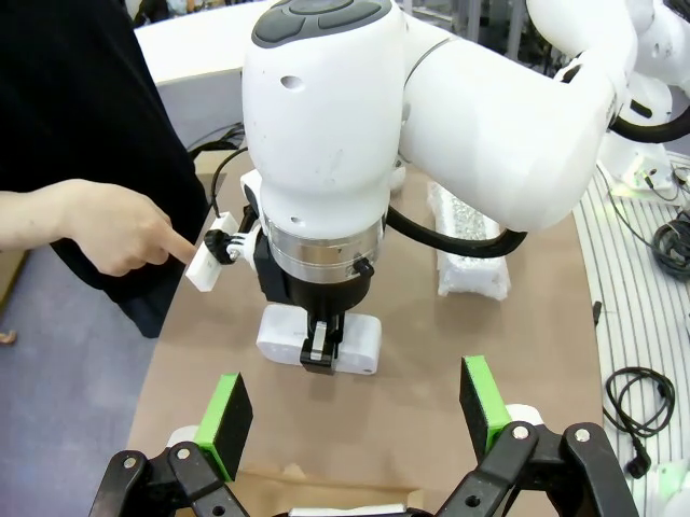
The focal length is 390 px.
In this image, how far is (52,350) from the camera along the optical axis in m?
1.49

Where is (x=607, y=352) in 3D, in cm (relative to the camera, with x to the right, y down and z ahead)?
(44.9, 15.4, 56.5)

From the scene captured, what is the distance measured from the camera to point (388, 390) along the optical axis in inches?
17.49

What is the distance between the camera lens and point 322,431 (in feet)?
1.39

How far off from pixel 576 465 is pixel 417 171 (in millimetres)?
599

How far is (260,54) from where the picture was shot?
0.15m

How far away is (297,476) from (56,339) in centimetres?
177.4

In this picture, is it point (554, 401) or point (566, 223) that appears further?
point (566, 223)

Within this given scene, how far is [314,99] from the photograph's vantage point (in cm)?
15.6

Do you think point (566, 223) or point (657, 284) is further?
point (657, 284)

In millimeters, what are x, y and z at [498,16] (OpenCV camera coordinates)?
(1020, -1683, 2155)

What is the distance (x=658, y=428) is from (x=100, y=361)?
6.207ft

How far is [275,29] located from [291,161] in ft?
0.21

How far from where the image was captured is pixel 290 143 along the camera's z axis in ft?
0.58

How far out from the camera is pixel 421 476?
0.39m

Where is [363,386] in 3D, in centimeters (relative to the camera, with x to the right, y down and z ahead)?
(1.8, 14.4, 44.9)

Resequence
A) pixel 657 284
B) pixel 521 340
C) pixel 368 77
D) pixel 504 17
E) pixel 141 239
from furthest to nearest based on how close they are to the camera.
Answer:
1. pixel 504 17
2. pixel 657 284
3. pixel 521 340
4. pixel 141 239
5. pixel 368 77

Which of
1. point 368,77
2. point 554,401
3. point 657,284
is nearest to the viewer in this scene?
point 368,77

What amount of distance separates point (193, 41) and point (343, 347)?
1.16 metres

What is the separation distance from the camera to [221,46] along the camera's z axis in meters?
0.99

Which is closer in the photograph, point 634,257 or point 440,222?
point 440,222

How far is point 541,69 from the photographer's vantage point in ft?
6.76
